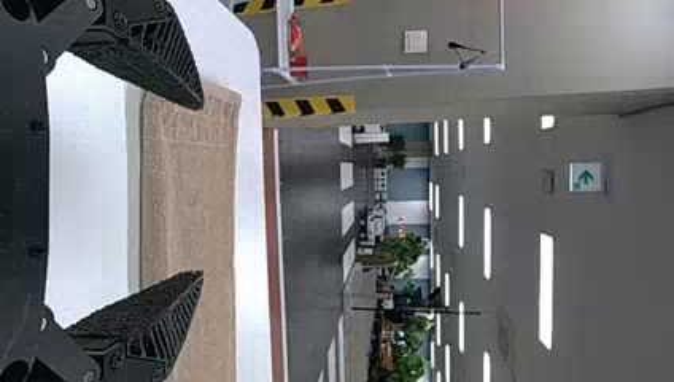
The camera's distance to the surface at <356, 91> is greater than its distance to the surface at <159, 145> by 1.7 m.
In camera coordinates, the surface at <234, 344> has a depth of 0.4 m.
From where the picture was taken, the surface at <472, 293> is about 7.4 m away.
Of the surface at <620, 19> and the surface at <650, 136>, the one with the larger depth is the surface at <650, 136>.
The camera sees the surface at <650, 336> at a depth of 2.3 m.
